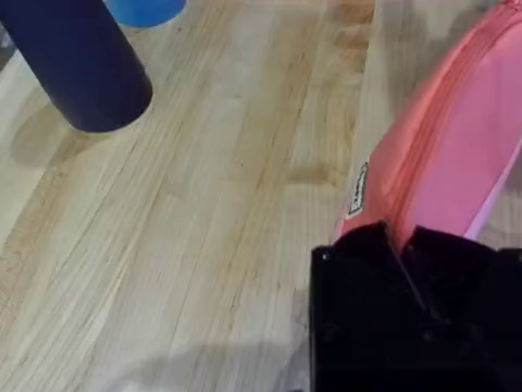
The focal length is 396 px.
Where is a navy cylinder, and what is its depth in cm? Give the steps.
Pixel: (76, 60)
Opposite edges: (36, 76), (116, 24)
Size in the image = sqrt((116 - 36)**2 + (76 - 24)**2) = 95 px
Real size ~ 6.7 cm
Depth = focal length * real size / size in the image = 396 * 6.7 / 95 = 27.9 cm
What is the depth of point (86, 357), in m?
0.24
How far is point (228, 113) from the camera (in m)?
0.33
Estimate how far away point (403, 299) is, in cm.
12.3
